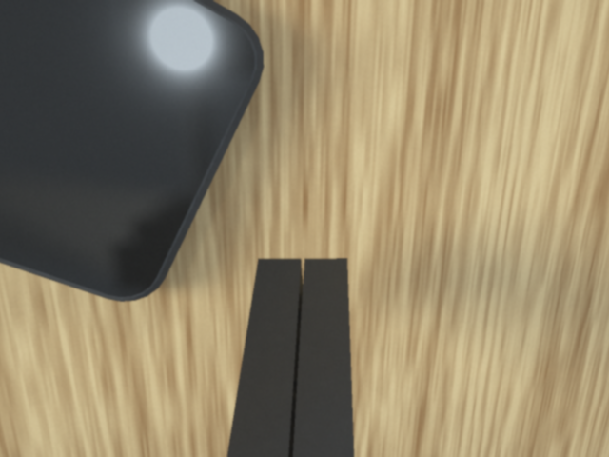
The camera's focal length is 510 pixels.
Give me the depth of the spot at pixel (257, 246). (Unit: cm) 12.9
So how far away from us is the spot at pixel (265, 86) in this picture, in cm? 11.7
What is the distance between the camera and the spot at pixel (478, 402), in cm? 15.7
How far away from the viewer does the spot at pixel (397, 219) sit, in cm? 13.2
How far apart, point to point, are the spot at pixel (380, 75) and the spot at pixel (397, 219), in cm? 3.6
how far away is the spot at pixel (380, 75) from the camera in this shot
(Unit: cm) 11.9
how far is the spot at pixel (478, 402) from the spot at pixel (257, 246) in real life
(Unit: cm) 8.8
